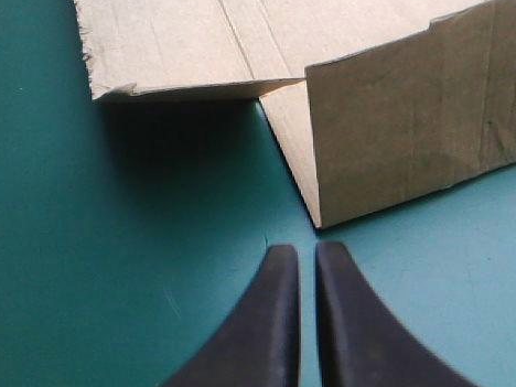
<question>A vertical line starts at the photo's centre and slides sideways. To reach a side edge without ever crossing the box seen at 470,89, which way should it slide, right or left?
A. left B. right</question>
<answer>A</answer>
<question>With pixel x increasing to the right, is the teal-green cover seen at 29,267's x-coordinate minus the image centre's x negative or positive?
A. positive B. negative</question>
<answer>B</answer>
